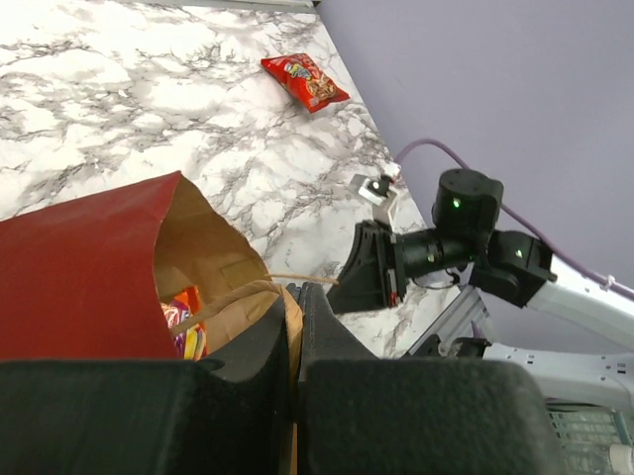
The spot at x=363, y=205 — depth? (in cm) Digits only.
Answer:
75.8
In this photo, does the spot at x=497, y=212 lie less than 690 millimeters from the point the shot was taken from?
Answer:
yes
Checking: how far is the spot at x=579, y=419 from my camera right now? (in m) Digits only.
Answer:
0.838
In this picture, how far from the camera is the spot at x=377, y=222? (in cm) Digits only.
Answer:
46.3
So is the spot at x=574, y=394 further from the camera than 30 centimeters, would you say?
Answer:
yes
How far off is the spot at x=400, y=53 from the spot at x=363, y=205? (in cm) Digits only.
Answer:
34.5
